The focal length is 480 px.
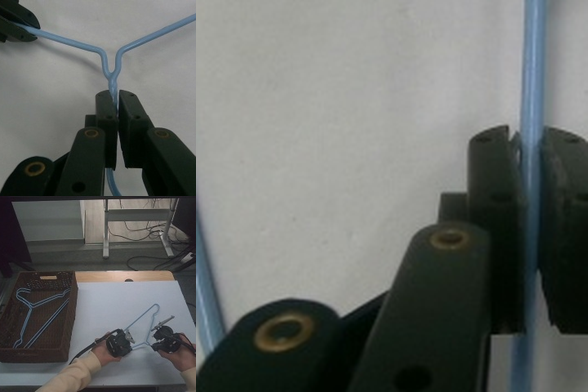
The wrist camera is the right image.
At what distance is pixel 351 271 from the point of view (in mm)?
110

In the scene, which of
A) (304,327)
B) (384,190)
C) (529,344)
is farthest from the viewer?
(384,190)

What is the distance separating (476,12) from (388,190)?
0.168ft

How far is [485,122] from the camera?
0.113 m

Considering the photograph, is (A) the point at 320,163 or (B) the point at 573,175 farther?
(A) the point at 320,163

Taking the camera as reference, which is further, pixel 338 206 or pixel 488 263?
pixel 338 206

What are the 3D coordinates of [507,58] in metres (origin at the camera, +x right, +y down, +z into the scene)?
(0.029, -0.034, 0.117)

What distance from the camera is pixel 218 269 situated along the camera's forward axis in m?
0.116

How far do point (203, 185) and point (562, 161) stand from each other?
82 mm

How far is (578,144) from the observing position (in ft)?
0.304

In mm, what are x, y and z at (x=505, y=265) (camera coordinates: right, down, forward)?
(20, 12, 81)

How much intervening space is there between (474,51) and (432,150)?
1.09 inches

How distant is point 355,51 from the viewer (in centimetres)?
12.4

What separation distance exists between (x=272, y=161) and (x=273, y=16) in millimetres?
38

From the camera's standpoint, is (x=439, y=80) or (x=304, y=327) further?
(x=439, y=80)

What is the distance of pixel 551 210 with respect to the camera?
82mm

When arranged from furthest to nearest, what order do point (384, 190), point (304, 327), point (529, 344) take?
point (384, 190), point (529, 344), point (304, 327)

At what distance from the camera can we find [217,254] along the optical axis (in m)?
0.117

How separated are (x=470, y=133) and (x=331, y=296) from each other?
49 mm

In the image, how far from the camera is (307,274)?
112 mm

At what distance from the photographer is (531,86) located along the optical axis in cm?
10.2

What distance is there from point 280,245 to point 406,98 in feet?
0.148

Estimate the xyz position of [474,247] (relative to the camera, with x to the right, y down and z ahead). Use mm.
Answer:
(13, 8, 71)
